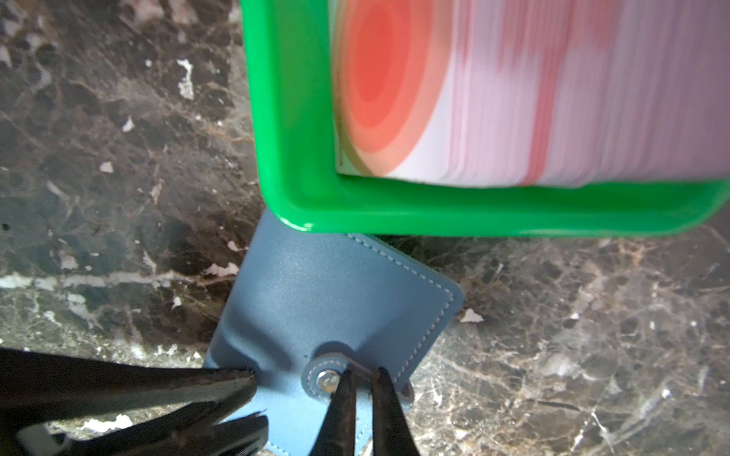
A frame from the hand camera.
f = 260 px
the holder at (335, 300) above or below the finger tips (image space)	above
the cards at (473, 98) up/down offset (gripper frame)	0.088 m up
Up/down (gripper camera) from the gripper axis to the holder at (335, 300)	up
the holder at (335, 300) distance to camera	0.092 m
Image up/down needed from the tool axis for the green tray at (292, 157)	up
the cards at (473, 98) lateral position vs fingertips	0.019 m right
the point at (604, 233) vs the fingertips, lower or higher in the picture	higher
